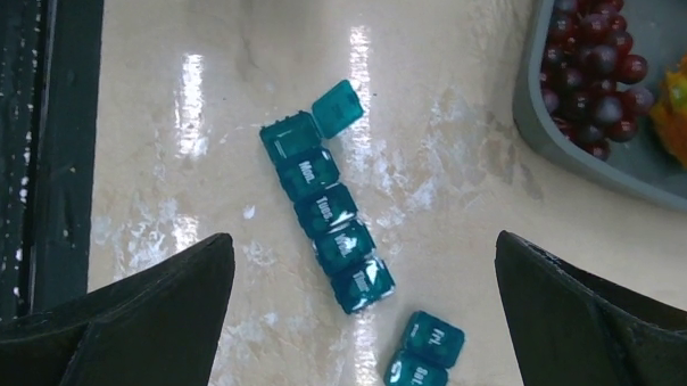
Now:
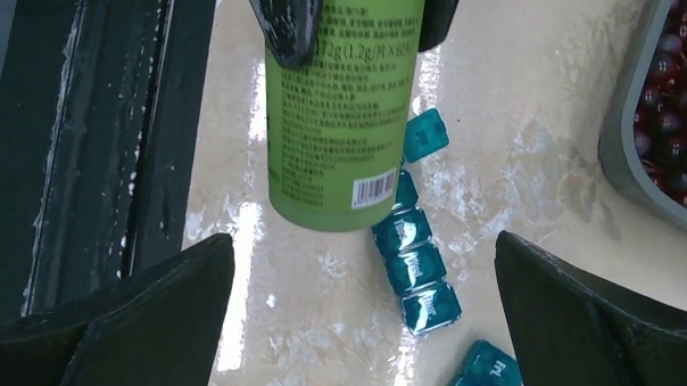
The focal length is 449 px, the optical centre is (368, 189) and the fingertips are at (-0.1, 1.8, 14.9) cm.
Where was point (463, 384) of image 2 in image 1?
[404, 357]
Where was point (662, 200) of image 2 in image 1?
[573, 152]
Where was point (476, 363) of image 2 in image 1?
[414, 335]
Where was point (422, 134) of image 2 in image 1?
[337, 108]
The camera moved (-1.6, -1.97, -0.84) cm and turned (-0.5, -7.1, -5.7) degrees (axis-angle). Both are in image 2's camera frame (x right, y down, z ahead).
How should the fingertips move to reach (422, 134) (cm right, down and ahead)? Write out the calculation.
Same point in image 1: (337, 108)
Lens distortion: small
Without the rotation = (337, 108) rotated by (0.5, 7.1, 5.7) degrees = (401, 104)
Shift in y = 104 - 134 = -30 px
Pixels from centre = 104 - 189 = -85 px
Depth = (focal length * move down - pixels from centre * move ahead) / shift = (449 * (-1.97) - (-85) * (-0.84)) / (-30) = (-884.53 - 71.4) / (-30) = -955.93 / (-30) = 31.9 cm
Right of the camera = (x - centre x) * depth / focal length = (422 - 368) * 31.9 / 449 = 3.8 cm
Down from the camera = (y - centre y) * depth / focal length = (134 - 189) * 31.9 / 449 = -3.9 cm
Offset = (right, down, depth) - fingertips = (3.8, -3.9, 31.9) - (-0.1, 1.8, 14.9) = (3.9, -5.7, 17.0) cm
Between the fingers? no
